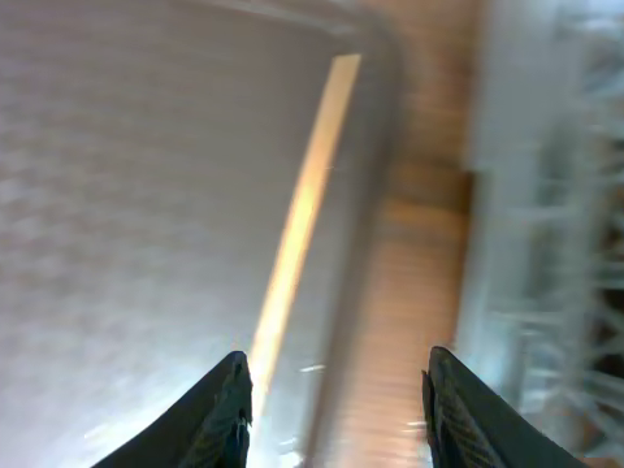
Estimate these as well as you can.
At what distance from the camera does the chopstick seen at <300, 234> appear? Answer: 234mm.
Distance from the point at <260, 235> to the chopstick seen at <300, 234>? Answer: 22mm.
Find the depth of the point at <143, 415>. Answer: 226mm.
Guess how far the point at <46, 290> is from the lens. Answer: 233mm.
